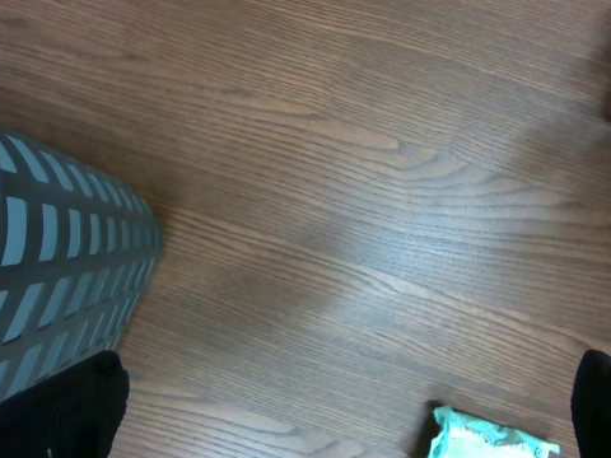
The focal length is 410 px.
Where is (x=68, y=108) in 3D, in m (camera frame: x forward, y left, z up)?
(0.397, 0.222, 0.113)

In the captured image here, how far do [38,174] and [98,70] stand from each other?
0.26 m

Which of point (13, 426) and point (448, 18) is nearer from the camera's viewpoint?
point (13, 426)

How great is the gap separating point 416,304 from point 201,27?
33.0 cm

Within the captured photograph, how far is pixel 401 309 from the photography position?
14.98 inches

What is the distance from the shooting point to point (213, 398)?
386mm

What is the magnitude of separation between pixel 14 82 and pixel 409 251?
40.2 centimetres

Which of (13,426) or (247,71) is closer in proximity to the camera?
(13,426)

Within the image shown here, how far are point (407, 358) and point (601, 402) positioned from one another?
313 millimetres

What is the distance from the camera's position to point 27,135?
0.40 meters

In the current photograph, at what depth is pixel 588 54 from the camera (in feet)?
1.25

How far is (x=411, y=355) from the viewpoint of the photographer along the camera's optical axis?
37.9 cm

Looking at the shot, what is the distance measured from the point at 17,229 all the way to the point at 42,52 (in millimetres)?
317

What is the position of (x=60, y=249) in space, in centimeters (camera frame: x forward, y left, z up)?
(19.9, 11.5, -1.0)

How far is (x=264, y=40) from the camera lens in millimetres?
392

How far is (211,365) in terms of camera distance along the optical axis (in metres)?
0.39

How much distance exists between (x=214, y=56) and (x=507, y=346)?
0.39 meters

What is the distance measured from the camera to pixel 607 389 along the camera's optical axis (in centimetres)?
7.8

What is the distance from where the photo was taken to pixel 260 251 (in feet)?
1.27

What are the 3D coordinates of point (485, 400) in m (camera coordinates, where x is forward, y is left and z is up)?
(0.376, -0.169, -0.160)
